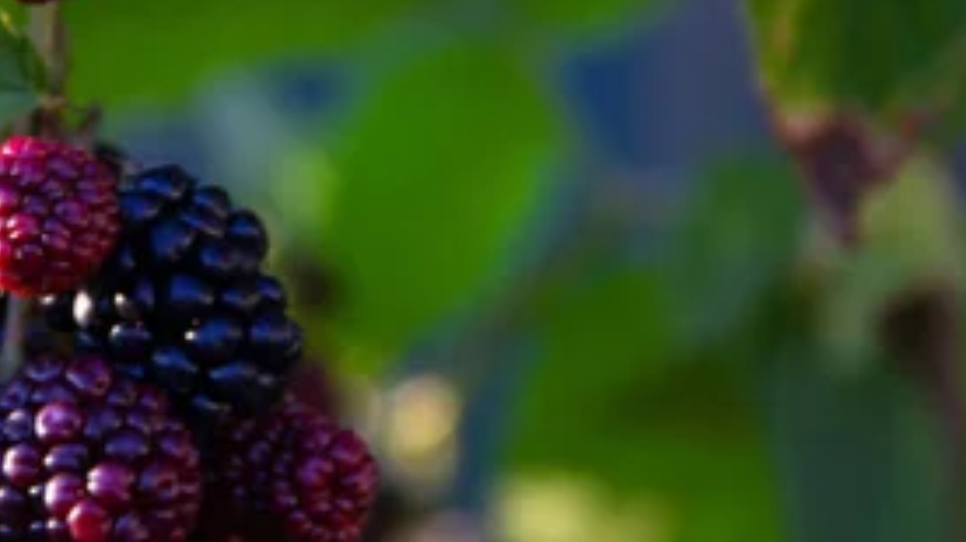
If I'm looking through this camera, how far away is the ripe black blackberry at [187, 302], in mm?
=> Approx. 288 mm
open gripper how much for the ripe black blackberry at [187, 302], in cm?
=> Approx. 2 cm
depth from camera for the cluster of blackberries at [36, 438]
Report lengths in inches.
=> Approx. 11 in
